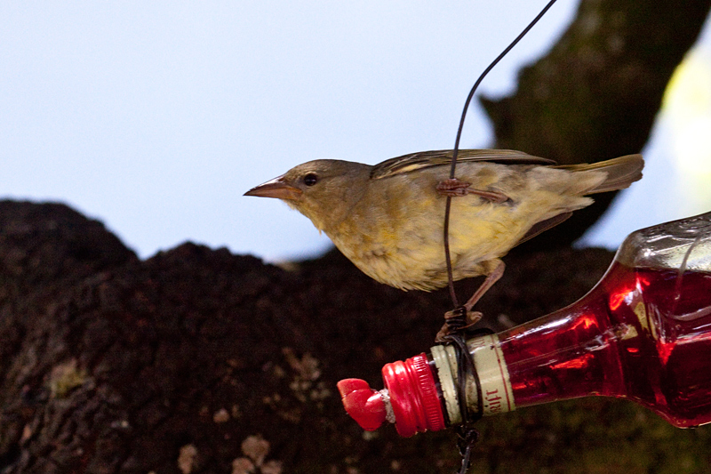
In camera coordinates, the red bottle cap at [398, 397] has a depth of 32.3 cm.
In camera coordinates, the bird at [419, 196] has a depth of 36.9 cm.
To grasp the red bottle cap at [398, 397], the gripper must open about 2.6 cm.
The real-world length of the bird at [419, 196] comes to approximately 15.9 cm.
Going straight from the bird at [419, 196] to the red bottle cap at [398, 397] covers 8.6 cm.
